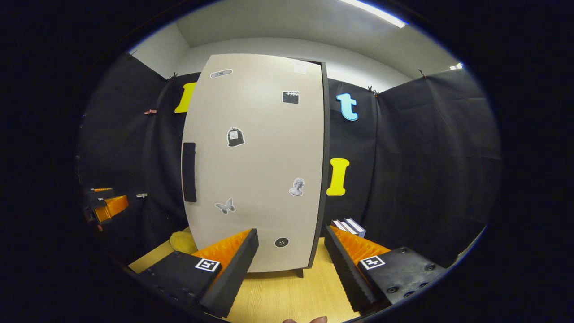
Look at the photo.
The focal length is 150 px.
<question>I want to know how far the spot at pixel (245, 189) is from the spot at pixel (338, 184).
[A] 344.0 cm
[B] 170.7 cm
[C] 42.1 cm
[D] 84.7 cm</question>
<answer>D</answer>
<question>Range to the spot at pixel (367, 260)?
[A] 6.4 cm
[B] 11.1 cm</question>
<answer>A</answer>
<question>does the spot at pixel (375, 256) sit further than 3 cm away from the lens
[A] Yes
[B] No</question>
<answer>A</answer>
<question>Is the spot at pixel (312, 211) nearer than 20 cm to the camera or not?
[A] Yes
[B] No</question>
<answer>B</answer>
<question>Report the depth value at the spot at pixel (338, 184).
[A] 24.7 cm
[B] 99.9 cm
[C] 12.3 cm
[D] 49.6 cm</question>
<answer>B</answer>
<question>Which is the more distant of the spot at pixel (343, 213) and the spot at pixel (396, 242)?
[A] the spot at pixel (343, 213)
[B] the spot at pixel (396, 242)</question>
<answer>A</answer>
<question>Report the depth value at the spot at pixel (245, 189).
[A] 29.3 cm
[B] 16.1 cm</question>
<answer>A</answer>
